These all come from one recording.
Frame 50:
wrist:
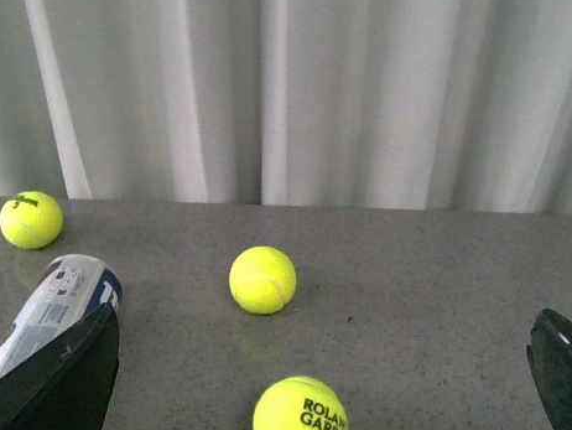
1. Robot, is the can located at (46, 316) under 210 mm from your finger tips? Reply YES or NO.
NO
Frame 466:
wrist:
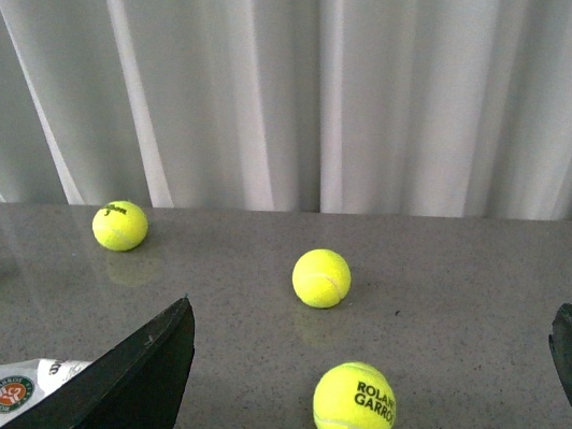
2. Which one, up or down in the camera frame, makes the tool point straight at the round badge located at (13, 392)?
down
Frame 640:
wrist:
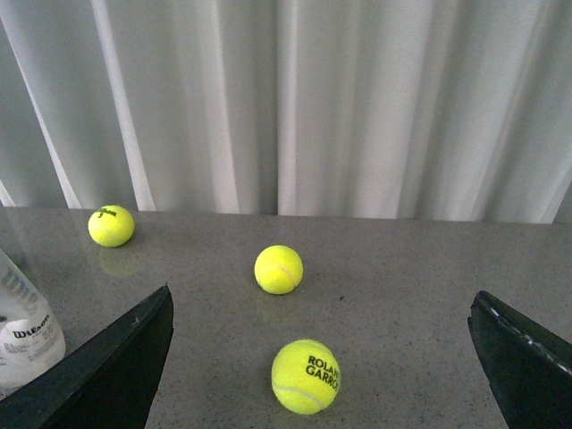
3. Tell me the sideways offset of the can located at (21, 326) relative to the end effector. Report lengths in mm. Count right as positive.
-266
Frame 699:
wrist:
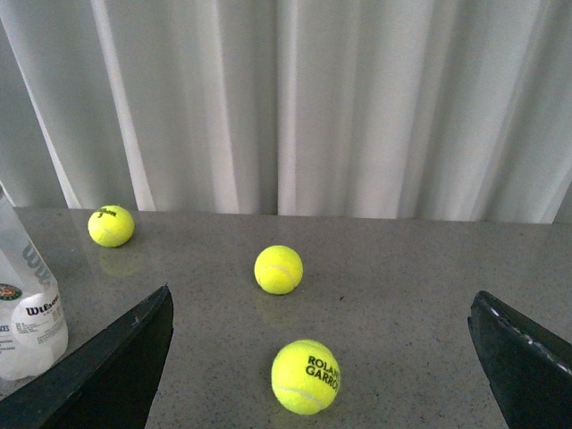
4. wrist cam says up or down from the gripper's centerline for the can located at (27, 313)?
down
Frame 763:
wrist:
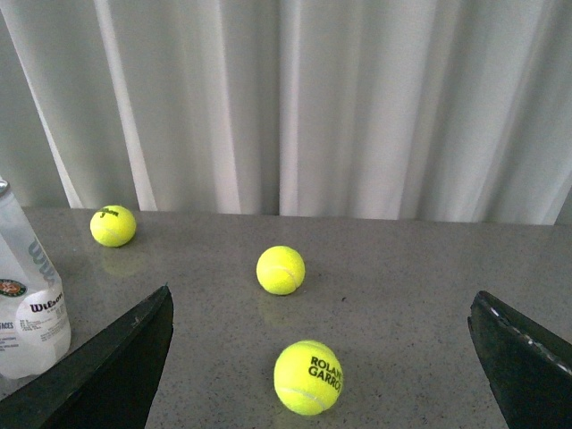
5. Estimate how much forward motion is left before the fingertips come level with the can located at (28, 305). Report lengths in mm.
177
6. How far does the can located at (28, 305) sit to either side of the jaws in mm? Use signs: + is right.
-259
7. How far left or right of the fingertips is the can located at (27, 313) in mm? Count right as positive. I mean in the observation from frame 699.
-260
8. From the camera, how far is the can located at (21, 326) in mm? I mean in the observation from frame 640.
342
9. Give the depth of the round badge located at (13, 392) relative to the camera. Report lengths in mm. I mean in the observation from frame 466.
353
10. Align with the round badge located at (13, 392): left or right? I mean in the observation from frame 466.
left
